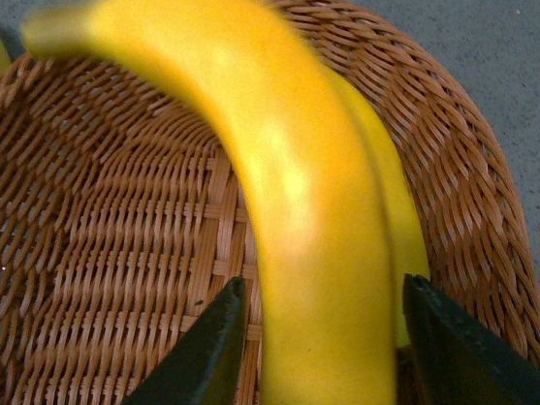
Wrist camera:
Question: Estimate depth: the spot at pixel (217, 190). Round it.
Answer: 9 in.

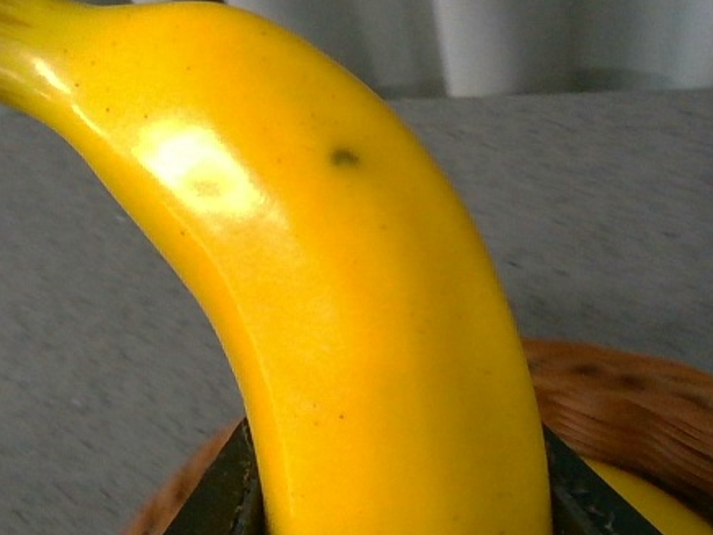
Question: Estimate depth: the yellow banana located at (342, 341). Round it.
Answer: 3 in.

